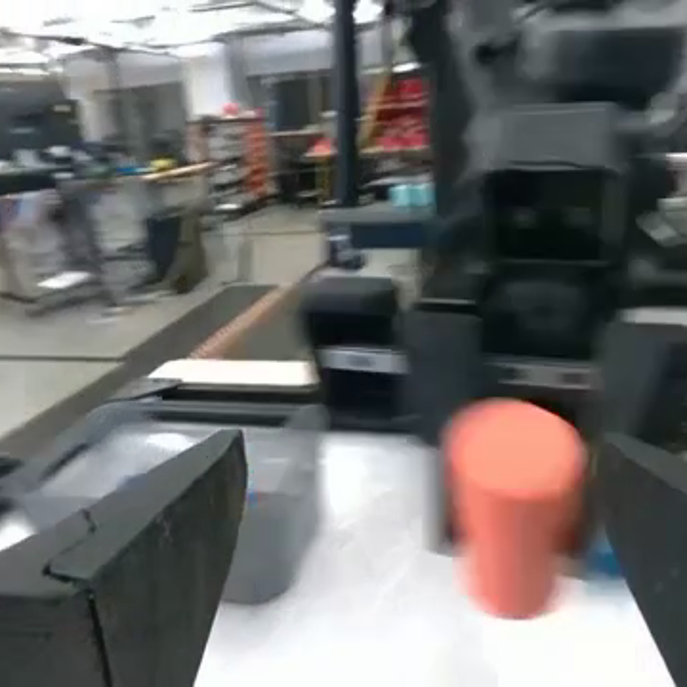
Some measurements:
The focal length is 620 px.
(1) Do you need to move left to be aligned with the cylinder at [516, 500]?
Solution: No.
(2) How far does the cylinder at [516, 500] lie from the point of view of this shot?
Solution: 136mm.
